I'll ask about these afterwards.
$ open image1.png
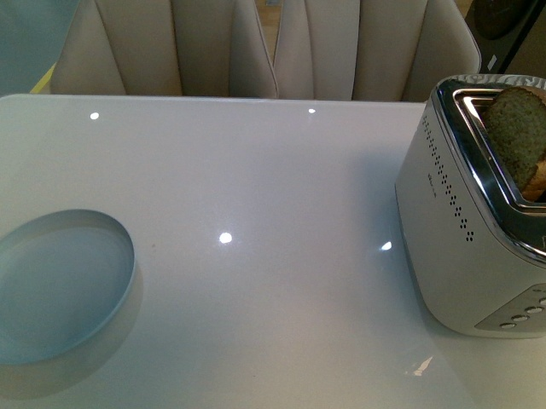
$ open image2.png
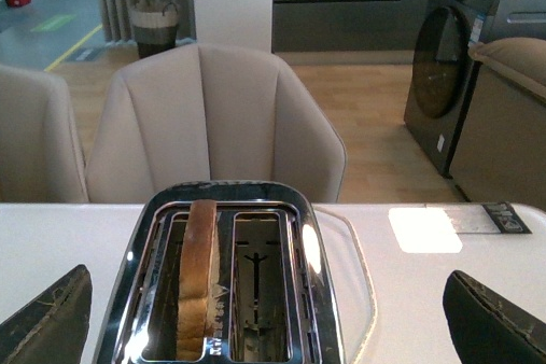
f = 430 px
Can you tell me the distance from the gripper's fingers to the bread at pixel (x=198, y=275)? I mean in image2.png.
17.5 cm

